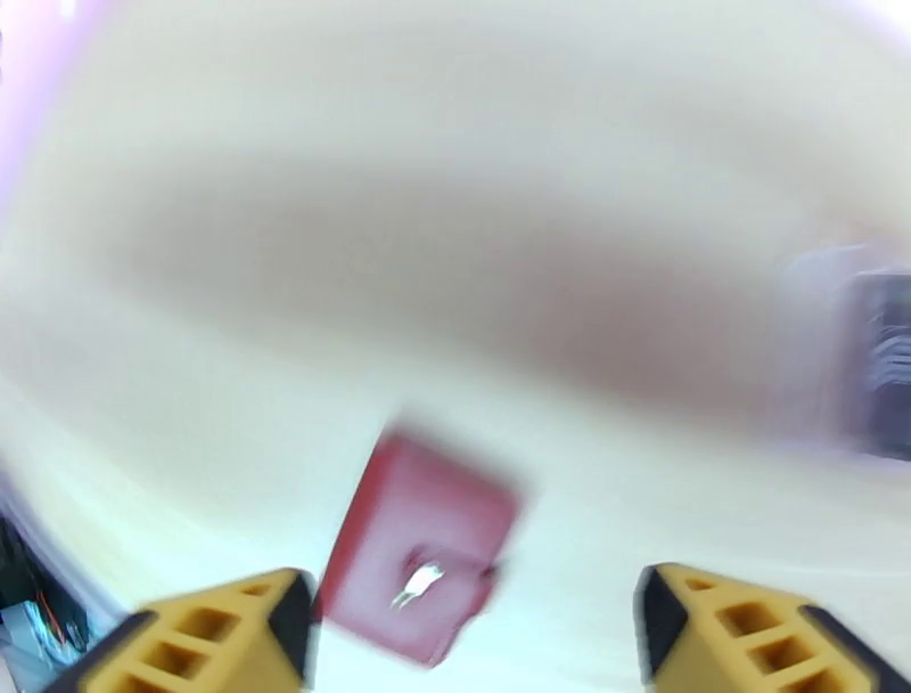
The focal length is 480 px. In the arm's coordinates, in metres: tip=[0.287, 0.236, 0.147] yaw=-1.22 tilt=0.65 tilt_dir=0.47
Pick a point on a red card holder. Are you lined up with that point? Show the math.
Red card holder: pixel (421, 508)
Going straight down, the gripper lands at: (504, 508)
Error right in the image ~ -0.038 m
Error up in the image ~ 0.000 m
Image right, in the arm's axes = (cos(yaw), sin(yaw)) = (cos(-1.22), sin(-1.22)) = (0.344, -0.939)
Image up, in the arm's axes = (-sin(yaw), cos(yaw)) = (0.939, 0.344)
Move = error right * image right + error up * image up = -0.038 * (0.344, -0.939) + 0.000 * (0.939, 0.344) = (-0.013, 0.036) m
New position = tip + move = (0.287, 0.236) + (-0.013, 0.036) = (0.274, 0.272) m
Length of the move = sqrt((-0.013)**2 + 0.036**2) = 0.038 m
Lined up (within 0.02 m)? 0.038 >= 0.02, so no
